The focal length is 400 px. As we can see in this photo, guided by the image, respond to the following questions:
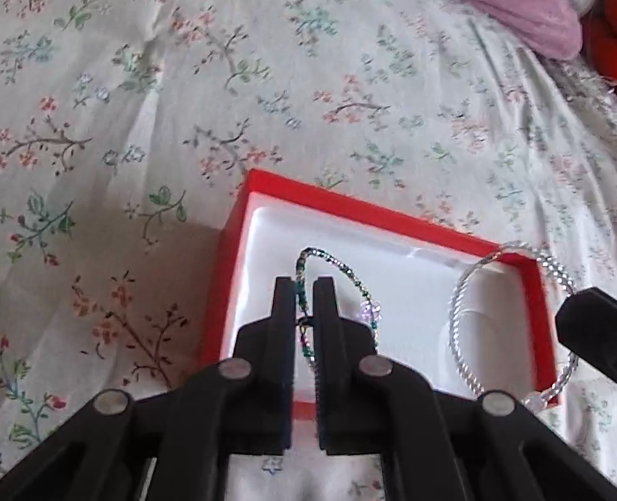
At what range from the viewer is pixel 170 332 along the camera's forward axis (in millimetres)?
173

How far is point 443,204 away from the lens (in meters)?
0.271

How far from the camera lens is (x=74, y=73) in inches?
7.63

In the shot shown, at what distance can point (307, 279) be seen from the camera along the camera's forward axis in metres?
0.164

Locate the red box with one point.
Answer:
[248, 204]

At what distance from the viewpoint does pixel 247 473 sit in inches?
6.12

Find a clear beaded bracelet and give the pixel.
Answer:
(501, 321)

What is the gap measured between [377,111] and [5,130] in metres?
0.252

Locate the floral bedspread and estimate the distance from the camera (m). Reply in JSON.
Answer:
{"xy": [60, 74], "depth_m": 0.189}

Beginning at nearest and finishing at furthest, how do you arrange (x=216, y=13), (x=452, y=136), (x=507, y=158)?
(x=216, y=13), (x=452, y=136), (x=507, y=158)

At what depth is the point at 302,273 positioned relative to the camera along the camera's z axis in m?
0.162

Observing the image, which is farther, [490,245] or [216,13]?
[216,13]

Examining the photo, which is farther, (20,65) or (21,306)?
(20,65)

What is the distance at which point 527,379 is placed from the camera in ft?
0.623

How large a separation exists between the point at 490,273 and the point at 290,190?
127 mm

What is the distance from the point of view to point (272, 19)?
0.852 ft

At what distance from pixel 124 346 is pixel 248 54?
7.89 inches

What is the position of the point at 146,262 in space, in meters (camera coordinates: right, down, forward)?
(-0.077, 0.007, 0.179)

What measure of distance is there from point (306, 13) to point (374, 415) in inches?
11.50

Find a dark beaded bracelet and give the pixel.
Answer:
(302, 280)

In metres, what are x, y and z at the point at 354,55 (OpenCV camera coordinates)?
(0.037, -0.152, 0.285)
